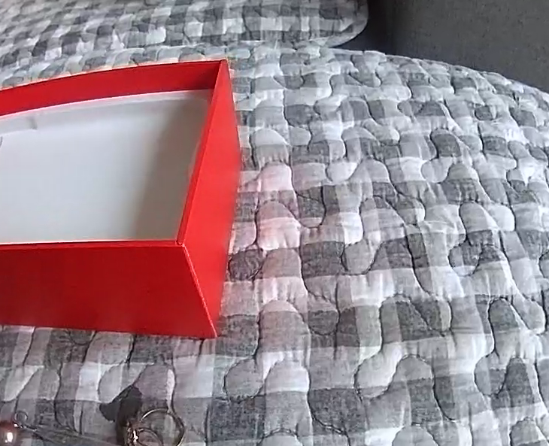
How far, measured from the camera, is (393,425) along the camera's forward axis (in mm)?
141

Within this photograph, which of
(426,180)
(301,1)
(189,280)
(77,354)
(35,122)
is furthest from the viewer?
(301,1)

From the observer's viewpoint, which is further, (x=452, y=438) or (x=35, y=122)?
(x=35, y=122)

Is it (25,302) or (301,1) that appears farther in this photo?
(301,1)

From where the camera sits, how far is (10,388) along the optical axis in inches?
5.97

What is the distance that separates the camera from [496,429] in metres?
0.139

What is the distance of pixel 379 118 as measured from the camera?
239 millimetres

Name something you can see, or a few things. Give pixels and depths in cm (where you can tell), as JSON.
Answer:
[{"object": "grey checked quilt", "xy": [383, 308], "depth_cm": 17.0}, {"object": "ring", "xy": [156, 429]}, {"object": "open red box", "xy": [53, 277], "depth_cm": 13.5}]

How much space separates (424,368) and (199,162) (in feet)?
0.344

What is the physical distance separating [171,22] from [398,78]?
0.645 ft

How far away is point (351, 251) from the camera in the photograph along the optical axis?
0.612ft

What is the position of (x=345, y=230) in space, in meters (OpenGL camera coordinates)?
(0.030, -0.003, -0.193)

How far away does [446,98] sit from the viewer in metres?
0.252

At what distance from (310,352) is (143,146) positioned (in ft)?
0.329

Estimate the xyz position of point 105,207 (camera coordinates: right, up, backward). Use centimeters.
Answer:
(-5.9, 0.7, -15.8)

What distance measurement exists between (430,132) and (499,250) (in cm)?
7.6

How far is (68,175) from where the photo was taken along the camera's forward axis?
0.560ft

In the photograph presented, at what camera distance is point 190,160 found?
16.5 cm
